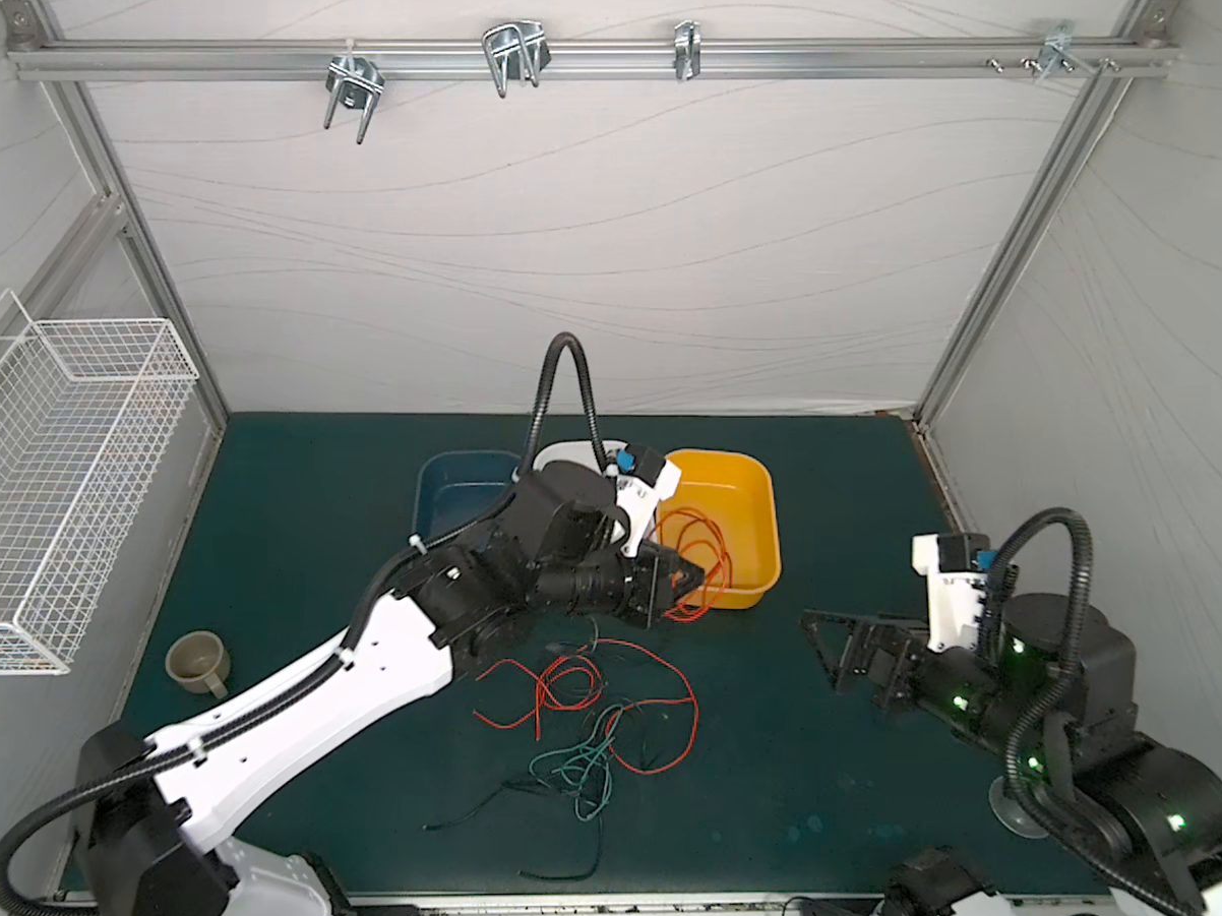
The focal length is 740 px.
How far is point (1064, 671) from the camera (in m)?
0.443
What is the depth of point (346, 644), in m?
0.470
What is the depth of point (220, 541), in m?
1.078
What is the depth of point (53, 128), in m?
0.855
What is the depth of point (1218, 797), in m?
0.430
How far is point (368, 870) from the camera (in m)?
0.805
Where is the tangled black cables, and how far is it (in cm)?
(532, 779), 85.5 cm
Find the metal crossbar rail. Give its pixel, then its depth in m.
(26, 55), 0.778 m
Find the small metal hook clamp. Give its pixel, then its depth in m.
(687, 58), 0.795 m
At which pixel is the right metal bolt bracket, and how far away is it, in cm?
(1058, 51), 78.1 cm
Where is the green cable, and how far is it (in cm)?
(586, 769), 83.5 cm
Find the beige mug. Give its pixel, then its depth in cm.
(196, 661), 93.0 cm
